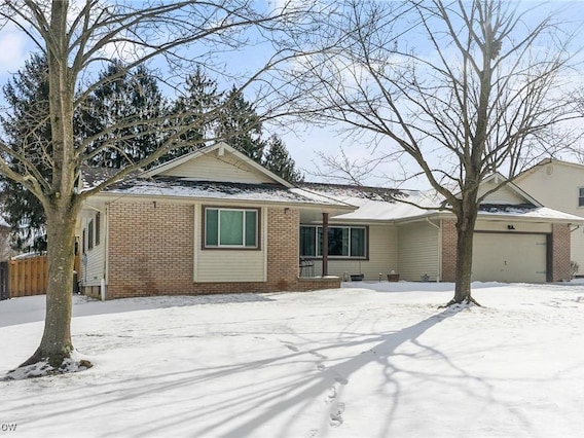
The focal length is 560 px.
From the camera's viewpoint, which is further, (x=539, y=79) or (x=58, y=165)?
(x=539, y=79)

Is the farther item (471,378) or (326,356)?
(326,356)

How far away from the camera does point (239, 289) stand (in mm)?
16676

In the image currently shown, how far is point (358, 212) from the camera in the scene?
76.9 ft

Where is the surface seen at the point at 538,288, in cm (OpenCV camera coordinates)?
(757, 213, 1742)

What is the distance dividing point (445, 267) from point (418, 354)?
14326 millimetres

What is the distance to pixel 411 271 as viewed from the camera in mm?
22770

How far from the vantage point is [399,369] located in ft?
21.5

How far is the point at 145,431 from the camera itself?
14.9ft

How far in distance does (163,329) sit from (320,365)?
4092mm

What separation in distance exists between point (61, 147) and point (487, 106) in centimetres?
908

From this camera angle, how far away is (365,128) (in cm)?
1261

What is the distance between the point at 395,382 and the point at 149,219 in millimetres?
11238

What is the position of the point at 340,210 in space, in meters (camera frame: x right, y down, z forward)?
(1.58, -0.28, 18.34)

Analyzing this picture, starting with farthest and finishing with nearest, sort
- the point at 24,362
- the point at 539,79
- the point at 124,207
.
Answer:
the point at 124,207 → the point at 539,79 → the point at 24,362

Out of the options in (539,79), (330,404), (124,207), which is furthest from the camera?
(124,207)

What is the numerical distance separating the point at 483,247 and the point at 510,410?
18385 mm

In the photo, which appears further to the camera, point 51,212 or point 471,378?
point 51,212

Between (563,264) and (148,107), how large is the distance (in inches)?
780

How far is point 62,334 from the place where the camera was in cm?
724

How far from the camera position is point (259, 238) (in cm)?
1699

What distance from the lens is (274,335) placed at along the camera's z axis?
29.4 ft

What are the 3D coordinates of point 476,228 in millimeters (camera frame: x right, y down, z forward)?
(7233, 383, 22194)
